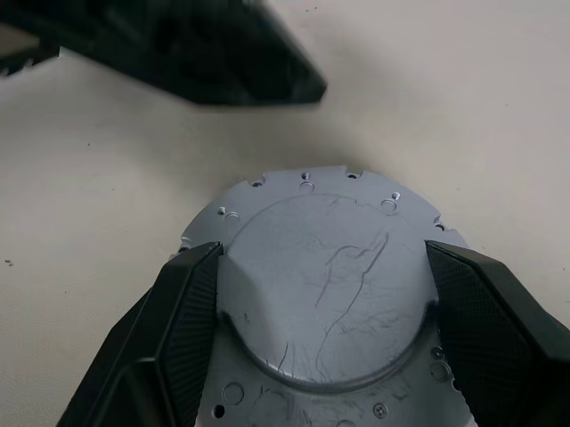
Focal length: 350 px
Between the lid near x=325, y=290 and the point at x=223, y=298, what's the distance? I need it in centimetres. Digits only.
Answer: 2.6
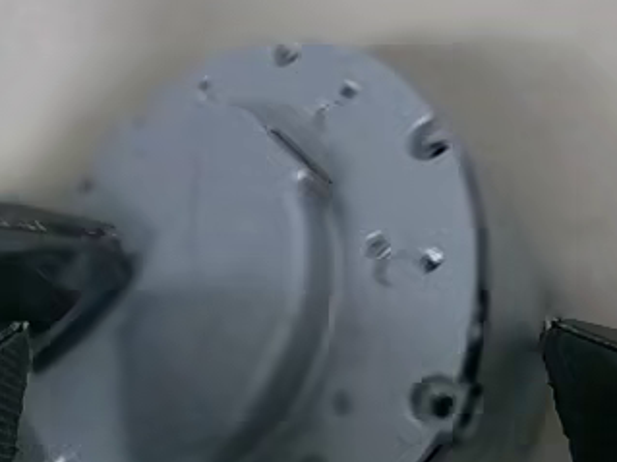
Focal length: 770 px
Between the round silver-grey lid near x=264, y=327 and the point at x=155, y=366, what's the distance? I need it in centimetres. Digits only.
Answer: 2.0
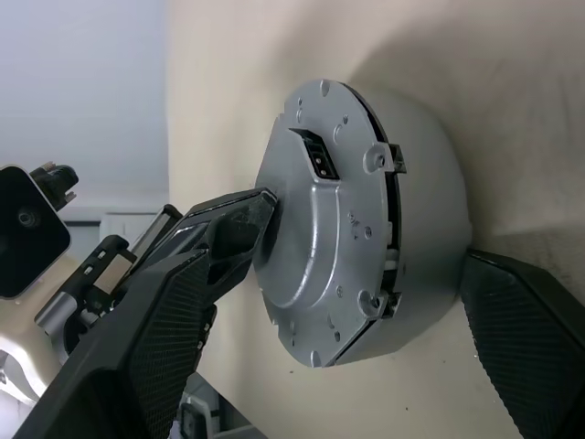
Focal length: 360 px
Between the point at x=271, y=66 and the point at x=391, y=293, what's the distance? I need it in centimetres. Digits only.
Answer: 17.3
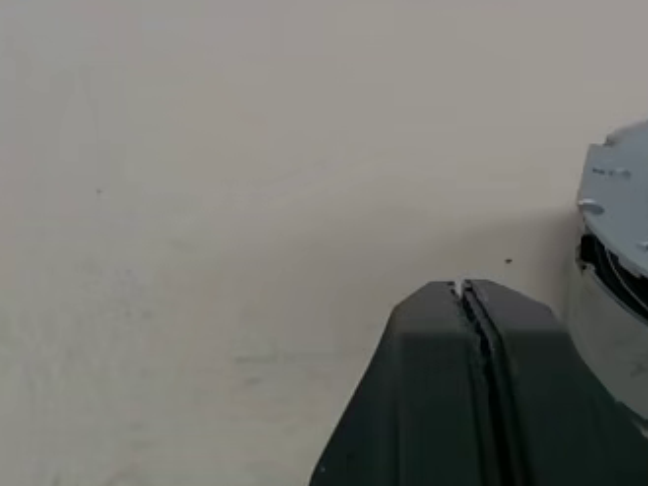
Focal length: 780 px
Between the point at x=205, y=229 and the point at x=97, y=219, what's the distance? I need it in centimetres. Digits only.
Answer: 3.4
